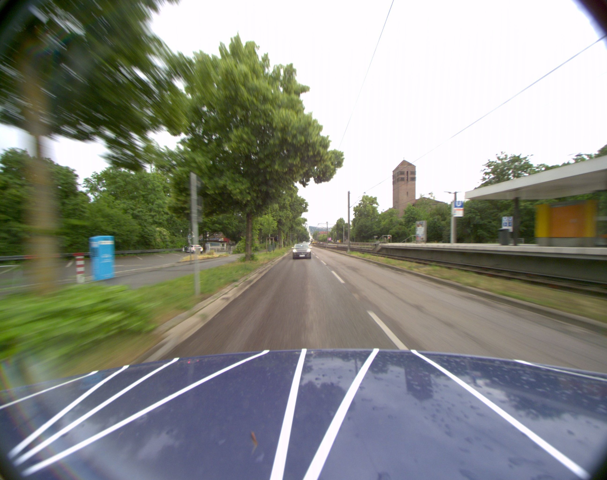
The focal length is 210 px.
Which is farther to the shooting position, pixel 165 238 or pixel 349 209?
pixel 165 238

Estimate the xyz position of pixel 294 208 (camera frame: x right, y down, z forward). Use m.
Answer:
(-1.65, -5.33, 33.45)

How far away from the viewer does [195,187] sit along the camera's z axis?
5189mm

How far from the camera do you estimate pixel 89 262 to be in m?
19.4

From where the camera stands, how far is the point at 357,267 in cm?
1319

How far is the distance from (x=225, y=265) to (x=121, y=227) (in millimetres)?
18520

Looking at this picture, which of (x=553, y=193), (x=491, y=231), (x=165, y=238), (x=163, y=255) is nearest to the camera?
(x=553, y=193)

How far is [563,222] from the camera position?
932 cm

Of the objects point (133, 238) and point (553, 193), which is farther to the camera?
point (133, 238)

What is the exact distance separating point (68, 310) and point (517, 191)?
14.3m

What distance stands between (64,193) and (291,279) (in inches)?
951

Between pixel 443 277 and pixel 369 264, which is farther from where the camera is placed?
pixel 369 264

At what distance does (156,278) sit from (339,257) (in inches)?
627

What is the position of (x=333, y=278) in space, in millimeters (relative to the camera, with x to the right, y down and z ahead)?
(1272, 1563, 9369)

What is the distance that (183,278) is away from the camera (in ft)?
28.7

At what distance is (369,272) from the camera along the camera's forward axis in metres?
11.1

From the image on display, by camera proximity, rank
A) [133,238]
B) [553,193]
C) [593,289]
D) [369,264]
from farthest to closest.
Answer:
[133,238]
[369,264]
[553,193]
[593,289]

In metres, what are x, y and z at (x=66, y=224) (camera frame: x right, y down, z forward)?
(-29.03, -2.16, 26.01)

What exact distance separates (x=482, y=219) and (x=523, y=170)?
1037cm

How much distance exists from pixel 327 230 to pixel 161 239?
46.7 meters

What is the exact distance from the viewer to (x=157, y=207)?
1461 inches

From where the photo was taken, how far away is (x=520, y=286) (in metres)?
6.83

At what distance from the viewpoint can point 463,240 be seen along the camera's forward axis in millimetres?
43144
